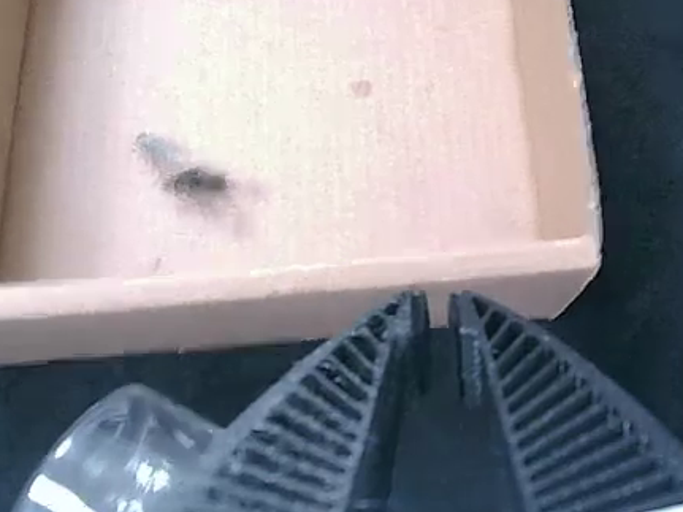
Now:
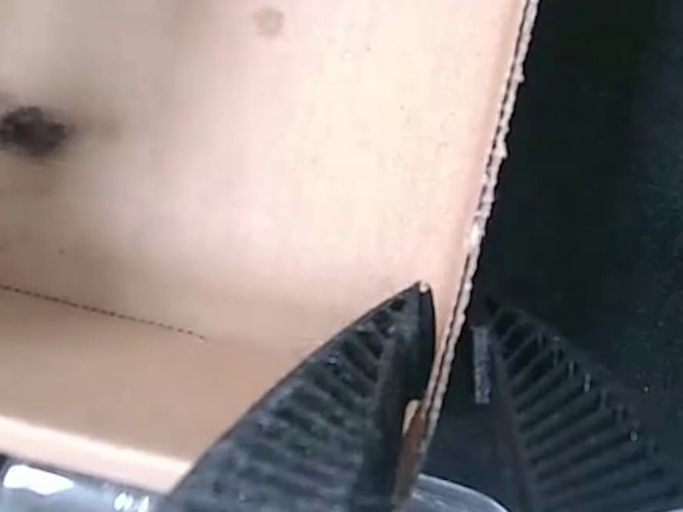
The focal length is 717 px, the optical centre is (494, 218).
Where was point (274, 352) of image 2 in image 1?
hidden
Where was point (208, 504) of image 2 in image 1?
on the gripper
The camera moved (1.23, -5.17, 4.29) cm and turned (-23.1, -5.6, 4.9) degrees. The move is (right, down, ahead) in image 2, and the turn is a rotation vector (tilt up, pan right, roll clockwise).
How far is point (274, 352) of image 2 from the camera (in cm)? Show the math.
Match in image 1: hidden, so can't triangulate
Depth ~ 14.8 cm
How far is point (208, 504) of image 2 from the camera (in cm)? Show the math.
Match in image 1: it moves with the camera, so can't triangulate
Depth ~ 8.3 cm
